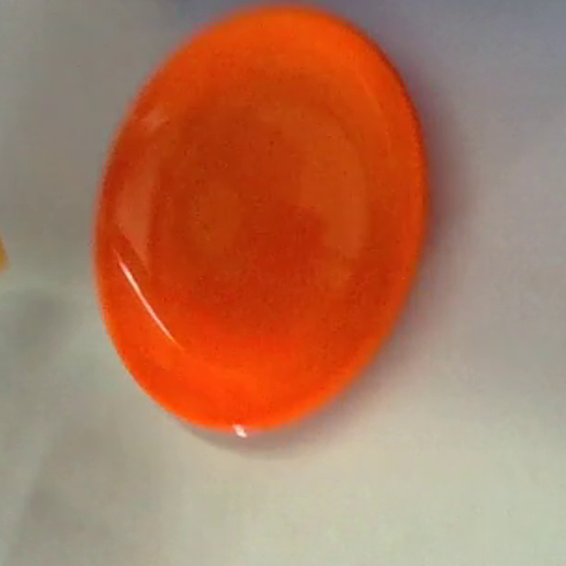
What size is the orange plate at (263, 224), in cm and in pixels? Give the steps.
Physical span ≈ 14.7 cm
Opposite edges: (219, 429), (303, 7)
Span in the image = √((303 - 219)² + (429 - 7)²) = 430 px
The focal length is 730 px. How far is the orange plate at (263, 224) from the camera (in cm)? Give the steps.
Distance = focal length · physical span / span in the image = 730 · 14.7 / 430 = 25.0 cm
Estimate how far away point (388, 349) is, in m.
0.242
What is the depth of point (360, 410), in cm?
24.8
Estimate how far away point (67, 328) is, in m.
0.345
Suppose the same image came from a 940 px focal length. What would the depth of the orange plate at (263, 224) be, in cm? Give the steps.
Distance = focal length · physical span / span in the image = 940 · 14.7 / 430 = 32.1 cm
